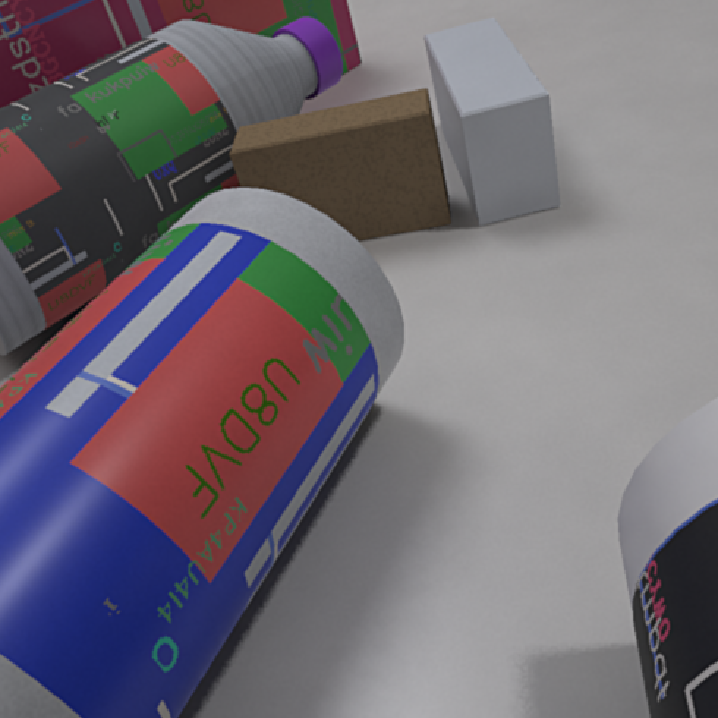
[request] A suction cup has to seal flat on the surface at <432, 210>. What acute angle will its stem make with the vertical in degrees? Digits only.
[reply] 90
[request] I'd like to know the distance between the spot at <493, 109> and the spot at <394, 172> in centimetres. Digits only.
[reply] 4
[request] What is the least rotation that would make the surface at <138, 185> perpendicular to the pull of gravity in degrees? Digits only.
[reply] 82
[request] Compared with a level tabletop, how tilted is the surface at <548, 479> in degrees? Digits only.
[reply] 0
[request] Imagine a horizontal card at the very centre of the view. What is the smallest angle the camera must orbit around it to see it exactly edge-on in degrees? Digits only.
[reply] 39
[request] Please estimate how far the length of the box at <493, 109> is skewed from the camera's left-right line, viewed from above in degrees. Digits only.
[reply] 85
